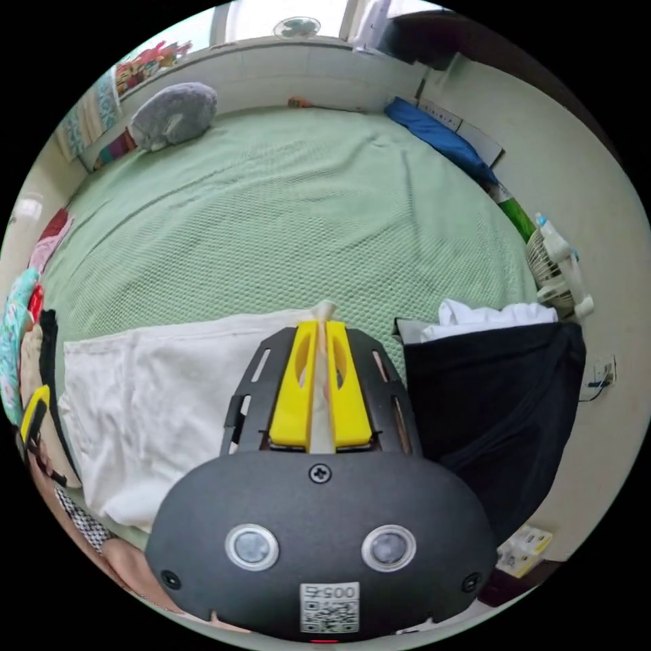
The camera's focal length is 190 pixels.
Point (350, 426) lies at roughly 6 centimeters from the camera.
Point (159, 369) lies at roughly 18 centimeters from the camera.
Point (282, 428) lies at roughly 6 centimeters from the camera.
